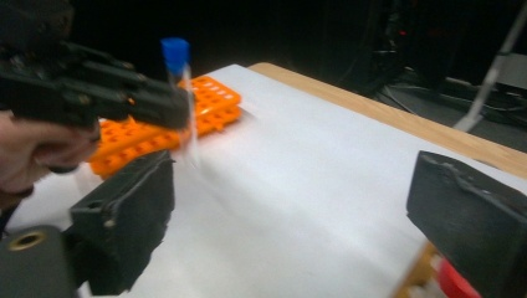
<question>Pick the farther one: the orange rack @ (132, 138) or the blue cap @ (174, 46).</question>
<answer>orange rack</answer>
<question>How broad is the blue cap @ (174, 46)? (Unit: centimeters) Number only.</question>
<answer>1.6</answer>
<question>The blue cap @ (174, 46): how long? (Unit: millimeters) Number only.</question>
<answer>25</answer>
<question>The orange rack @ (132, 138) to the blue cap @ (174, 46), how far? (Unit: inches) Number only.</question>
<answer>8.7</answer>
